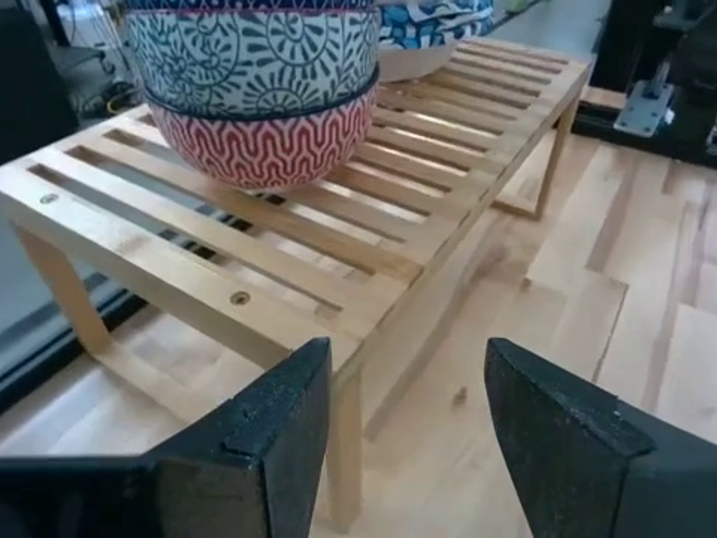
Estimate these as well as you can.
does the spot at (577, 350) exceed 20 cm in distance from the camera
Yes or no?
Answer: Yes.
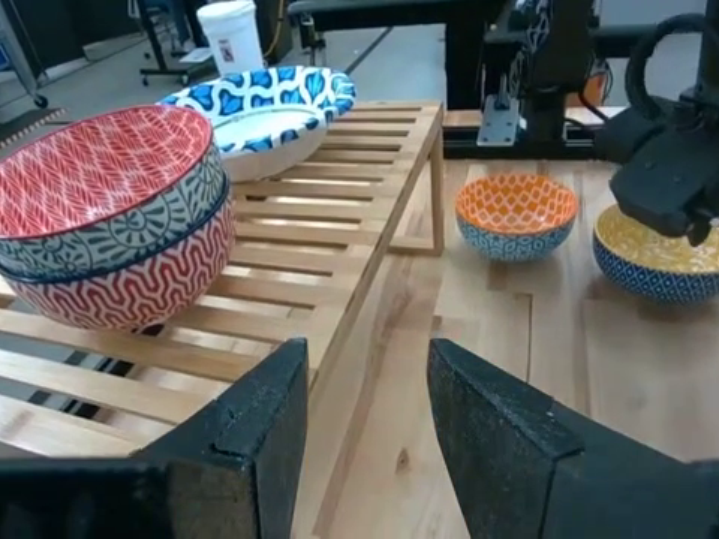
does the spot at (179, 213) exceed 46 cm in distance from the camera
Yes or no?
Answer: No.
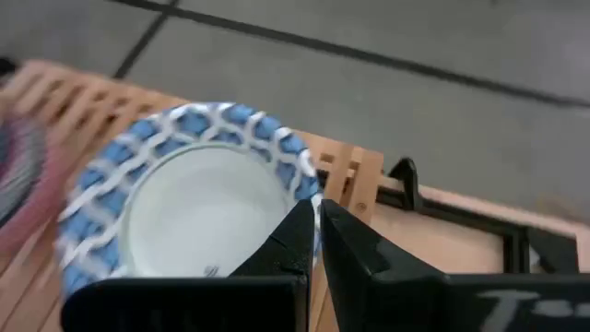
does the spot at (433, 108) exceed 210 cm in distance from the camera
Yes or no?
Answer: No.
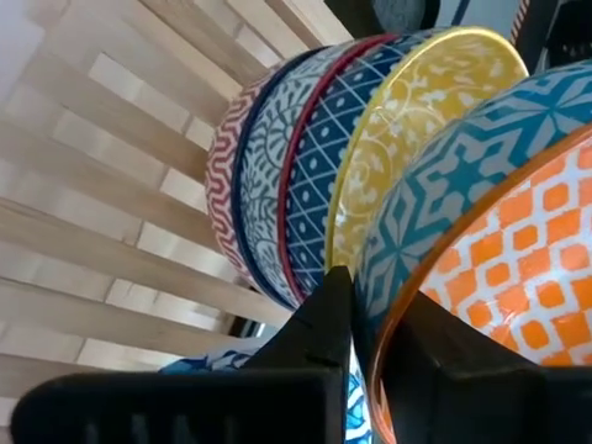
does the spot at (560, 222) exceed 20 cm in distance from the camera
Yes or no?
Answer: No.
